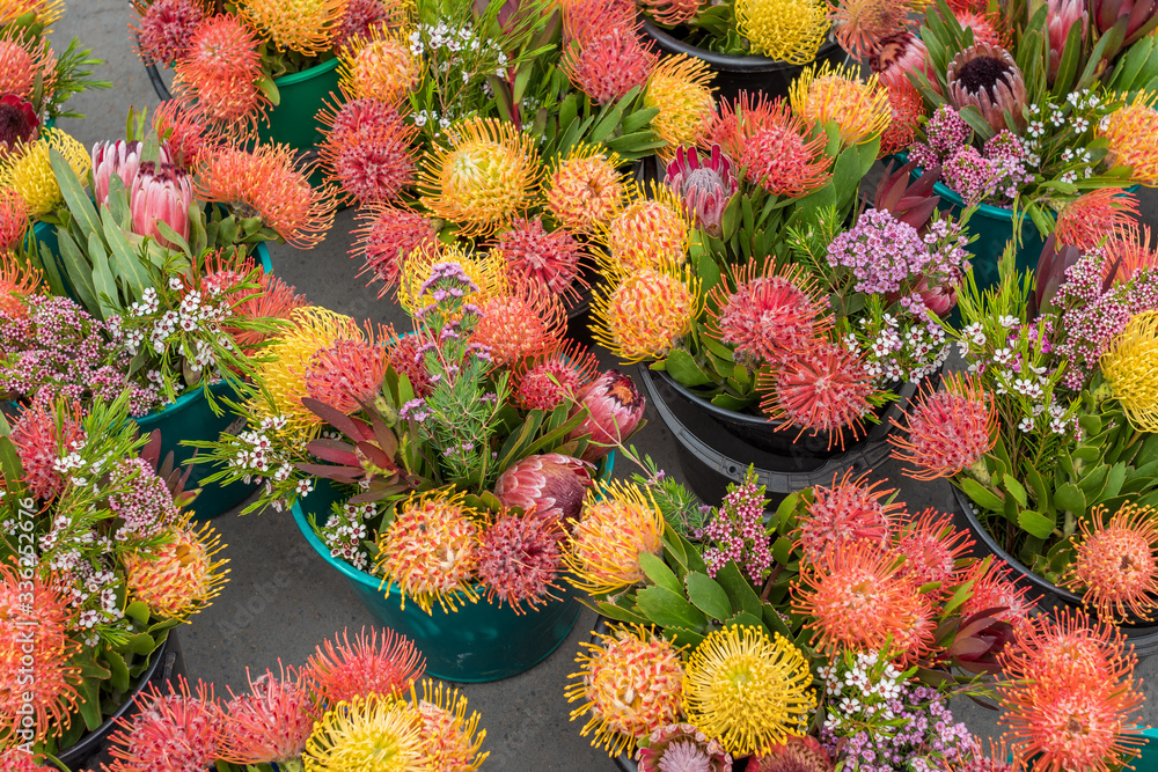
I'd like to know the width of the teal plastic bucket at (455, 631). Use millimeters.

267 millimeters

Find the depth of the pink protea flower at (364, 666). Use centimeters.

101.4 centimeters

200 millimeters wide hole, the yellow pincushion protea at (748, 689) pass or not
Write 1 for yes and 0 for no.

1

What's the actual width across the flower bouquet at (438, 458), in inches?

13.3 inches

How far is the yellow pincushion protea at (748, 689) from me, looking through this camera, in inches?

37.1 inches

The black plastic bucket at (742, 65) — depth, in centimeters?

151.2 centimeters

